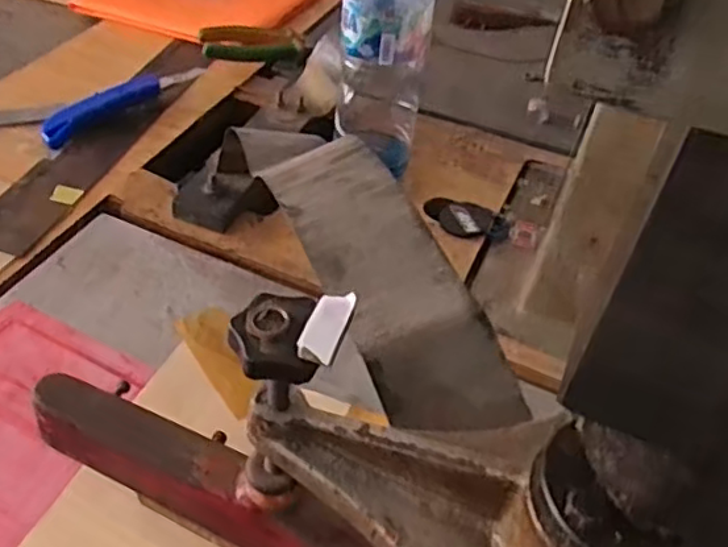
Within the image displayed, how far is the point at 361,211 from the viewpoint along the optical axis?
1.261 ft

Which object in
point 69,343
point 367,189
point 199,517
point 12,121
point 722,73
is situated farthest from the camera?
point 12,121

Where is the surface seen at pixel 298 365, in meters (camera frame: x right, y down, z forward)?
(-0.022, 0.030, 0.248)

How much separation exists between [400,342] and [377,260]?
50 mm

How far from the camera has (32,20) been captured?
2.912 feet

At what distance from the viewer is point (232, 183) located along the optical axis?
0.597 meters

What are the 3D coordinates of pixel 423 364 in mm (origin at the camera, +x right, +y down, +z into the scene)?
(24, 39, 333)

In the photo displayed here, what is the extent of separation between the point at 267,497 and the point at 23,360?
239 millimetres

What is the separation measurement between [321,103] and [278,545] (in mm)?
467

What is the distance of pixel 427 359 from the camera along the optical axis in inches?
13.15

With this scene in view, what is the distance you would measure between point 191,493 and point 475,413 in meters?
0.129

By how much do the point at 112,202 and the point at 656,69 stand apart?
20.96 inches

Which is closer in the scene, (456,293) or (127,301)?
(456,293)

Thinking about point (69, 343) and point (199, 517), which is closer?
point (199, 517)

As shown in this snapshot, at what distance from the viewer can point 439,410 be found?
1.072 ft

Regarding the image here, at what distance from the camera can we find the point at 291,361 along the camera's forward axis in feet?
0.810

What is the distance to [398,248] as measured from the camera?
1.224 feet

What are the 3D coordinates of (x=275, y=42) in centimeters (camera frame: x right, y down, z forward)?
(-9.7, -25.2, 80.7)

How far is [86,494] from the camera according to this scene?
39.9 centimetres

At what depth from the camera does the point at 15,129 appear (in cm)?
67.8

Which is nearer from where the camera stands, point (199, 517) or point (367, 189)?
point (199, 517)

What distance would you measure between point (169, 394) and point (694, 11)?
15.17 inches

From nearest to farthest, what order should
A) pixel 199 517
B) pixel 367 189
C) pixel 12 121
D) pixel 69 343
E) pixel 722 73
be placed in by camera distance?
pixel 722 73
pixel 199 517
pixel 367 189
pixel 69 343
pixel 12 121
